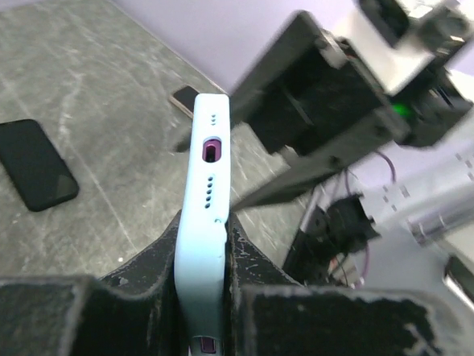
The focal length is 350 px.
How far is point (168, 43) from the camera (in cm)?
88.6
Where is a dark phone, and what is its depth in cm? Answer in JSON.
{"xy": [468, 282], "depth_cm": 82.4}
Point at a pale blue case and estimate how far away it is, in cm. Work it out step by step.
Location: (201, 239)
Edge pixels: (179, 228), (225, 230)
Span in the image = √((225 − 179)² + (230 − 228)²) = 46 px
True span ≈ 1.2 cm
Distance from the camera = focal length × true span ÷ span in the image = 350 × 1.2 ÷ 46 = 9.1 cm
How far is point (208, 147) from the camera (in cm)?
11.8
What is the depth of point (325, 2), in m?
0.684
